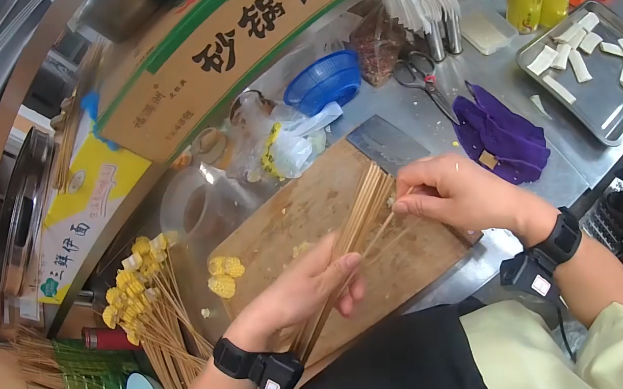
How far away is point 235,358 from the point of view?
10.84 inches

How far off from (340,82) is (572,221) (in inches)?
19.52

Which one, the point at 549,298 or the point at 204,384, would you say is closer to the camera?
the point at 549,298

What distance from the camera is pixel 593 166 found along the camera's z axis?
0.43m

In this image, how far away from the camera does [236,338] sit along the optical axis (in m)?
0.28

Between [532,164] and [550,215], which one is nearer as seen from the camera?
[550,215]

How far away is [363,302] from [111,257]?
3.177 feet

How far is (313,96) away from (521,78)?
1.464ft

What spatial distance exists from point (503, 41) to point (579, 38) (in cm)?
21.1

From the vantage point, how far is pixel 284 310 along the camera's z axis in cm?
27.6

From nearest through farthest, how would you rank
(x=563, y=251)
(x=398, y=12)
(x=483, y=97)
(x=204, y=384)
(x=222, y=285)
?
(x=563, y=251), (x=204, y=384), (x=398, y=12), (x=483, y=97), (x=222, y=285)

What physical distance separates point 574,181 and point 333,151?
48.0 cm

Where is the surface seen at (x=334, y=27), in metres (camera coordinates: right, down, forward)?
(0.041, -0.369, 0.623)

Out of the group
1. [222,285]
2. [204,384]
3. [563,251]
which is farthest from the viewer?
[222,285]

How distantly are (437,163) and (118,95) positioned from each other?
1.223 ft

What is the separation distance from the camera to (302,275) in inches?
11.33

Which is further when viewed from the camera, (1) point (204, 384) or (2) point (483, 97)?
(2) point (483, 97)

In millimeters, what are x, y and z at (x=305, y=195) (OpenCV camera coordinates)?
(-11, 2, 630)

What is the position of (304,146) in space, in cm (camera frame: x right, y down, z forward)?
(-1.6, -9.8, 63.9)

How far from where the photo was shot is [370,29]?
1.931ft

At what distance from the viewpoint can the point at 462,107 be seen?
22.00 inches

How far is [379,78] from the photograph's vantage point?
0.65m

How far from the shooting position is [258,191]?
73.3cm
